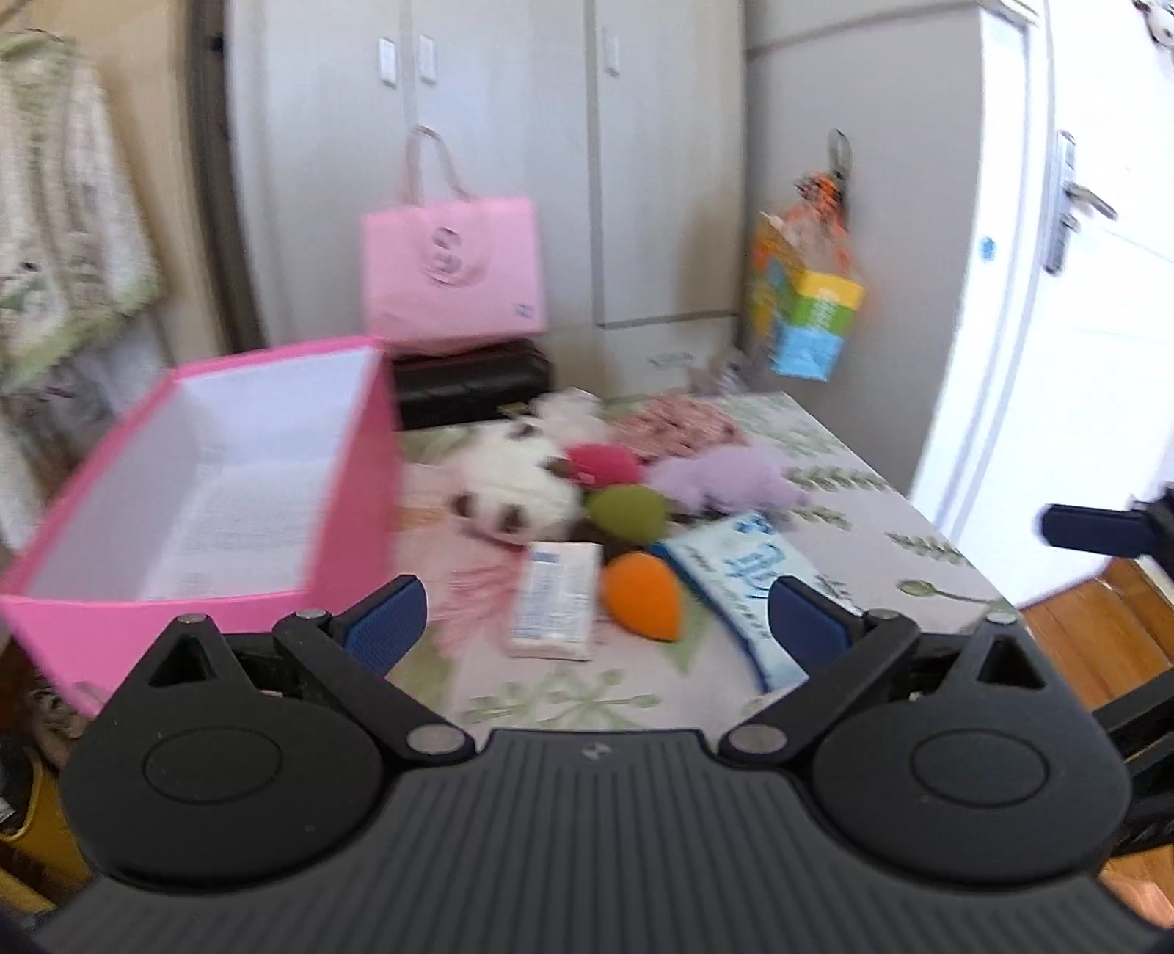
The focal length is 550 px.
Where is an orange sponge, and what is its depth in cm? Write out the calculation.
Position in the image: (646, 596)
Endpoints: (642, 552), (642, 636)
Apparent span = 636 - 552 = 84 px
True span ~ 4.7 cm
Distance = focal length * true span / apparent span = 550 * 4.7 / 84 = 30.8 cm
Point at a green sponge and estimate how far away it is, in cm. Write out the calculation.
Position in the image: (628, 512)
Endpoints: (584, 500), (668, 524)
Apparent span = sqrt((668 - 584)**2 + (524 - 500)**2) = 87 px
True span ~ 5.8 cm
Distance = focal length * true span / apparent span = 550 * 5.8 / 87 = 36.7 cm
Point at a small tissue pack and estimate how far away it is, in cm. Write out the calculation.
Position in the image: (555, 611)
Endpoints: (515, 596), (596, 604)
Apparent span = sqrt((596 - 515)**2 + (604 - 596)**2) = 81 px
True span ~ 4.5 cm
Distance = focal length * true span / apparent span = 550 * 4.5 / 81 = 30.6 cm
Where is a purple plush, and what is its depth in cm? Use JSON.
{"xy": [727, 478], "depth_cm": 36.7}
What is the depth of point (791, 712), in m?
0.065
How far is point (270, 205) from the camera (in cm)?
82.6
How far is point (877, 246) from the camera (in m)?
0.735
